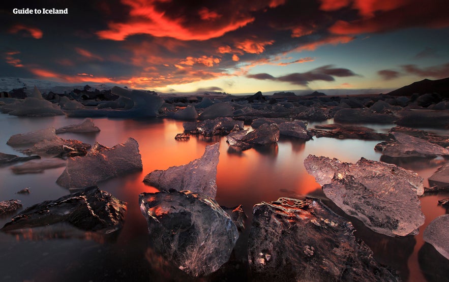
Could you estimate how far the large foreground ice boulder at (x=75, y=212) is from the camera, in feet? around 5.2 feet
Determine the length of the large foreground ice boulder at (x=75, y=212). I need it in feet. around 2.6 feet
